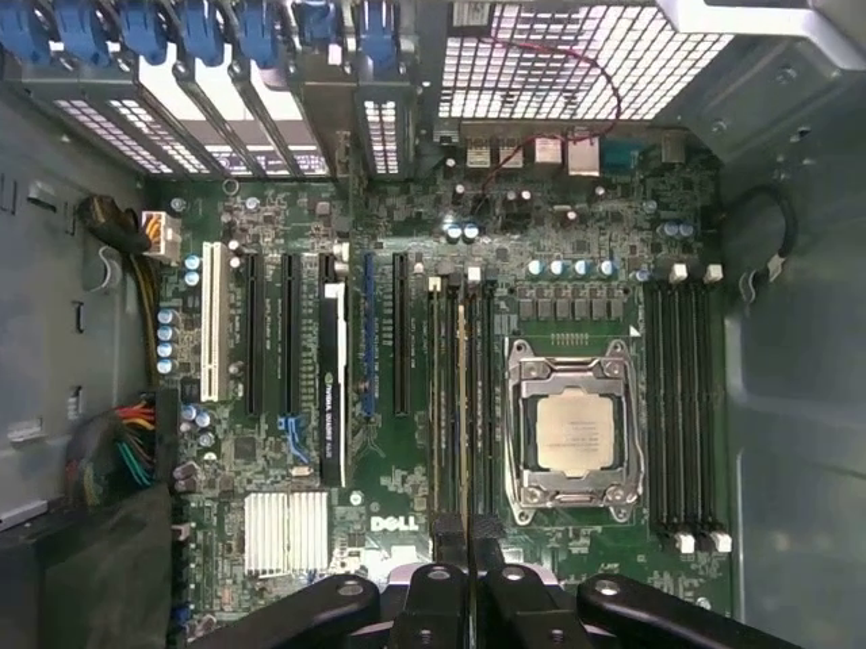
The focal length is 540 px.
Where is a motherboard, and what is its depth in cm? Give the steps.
Position in the image: (395, 357)
Edges: (183, 400), (722, 375)
Span in pixels = sqrt((722 - 183)**2 + (400 - 375)**2) = 540 px
Real span ~ 30.3 cm
Distance from the camera = focal length * real span / span in pixels = 540 * 30.3 / 540 = 30.3 cm
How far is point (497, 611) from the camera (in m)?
0.106
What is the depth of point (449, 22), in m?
0.178
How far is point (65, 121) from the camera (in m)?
0.222
